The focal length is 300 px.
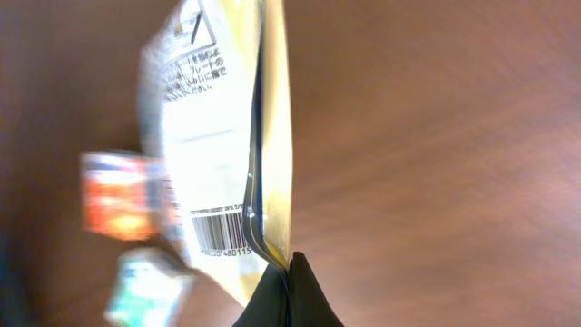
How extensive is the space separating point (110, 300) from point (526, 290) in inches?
14.76

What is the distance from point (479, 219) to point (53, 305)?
1.552 ft

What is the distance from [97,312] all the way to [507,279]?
0.395m

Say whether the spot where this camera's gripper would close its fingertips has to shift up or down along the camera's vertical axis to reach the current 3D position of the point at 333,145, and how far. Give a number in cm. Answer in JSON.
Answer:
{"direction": "up", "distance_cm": 4.6}

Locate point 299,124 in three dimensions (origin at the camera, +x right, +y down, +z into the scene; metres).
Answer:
(0.006, -0.028, 0.214)

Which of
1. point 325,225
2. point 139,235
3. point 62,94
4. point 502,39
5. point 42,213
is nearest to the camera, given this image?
point 502,39

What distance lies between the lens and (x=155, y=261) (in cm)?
28.6

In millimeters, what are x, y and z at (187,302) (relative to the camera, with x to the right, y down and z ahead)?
(-98, 131, 275)

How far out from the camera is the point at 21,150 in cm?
35.7

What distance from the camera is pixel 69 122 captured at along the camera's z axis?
31.6cm

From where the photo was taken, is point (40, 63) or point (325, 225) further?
point (40, 63)

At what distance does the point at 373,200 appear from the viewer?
19.9 cm

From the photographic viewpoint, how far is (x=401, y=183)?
0.628 feet

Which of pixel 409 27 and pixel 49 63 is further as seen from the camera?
pixel 49 63

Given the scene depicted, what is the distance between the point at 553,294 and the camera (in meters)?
0.166

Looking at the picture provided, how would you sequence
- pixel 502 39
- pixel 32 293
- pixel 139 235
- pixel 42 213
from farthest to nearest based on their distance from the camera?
1. pixel 32 293
2. pixel 42 213
3. pixel 139 235
4. pixel 502 39

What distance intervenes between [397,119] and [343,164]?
0.046 m

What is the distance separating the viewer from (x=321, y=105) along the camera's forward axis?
20.7 cm

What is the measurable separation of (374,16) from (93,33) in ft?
0.890

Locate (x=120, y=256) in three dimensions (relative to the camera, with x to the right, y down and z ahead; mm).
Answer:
(-179, 97, 305)

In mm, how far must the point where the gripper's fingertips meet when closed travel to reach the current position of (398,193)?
122

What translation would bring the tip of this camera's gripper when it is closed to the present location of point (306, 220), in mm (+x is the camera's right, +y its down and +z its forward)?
(12, 8, 125)

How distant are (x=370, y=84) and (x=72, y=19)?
0.311m

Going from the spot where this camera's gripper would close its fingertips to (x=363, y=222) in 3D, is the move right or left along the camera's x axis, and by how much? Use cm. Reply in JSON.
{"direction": "right", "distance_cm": 5.1}

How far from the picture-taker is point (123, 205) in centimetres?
26.0

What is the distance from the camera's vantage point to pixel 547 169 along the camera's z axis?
161 mm

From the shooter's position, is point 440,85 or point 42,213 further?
point 42,213
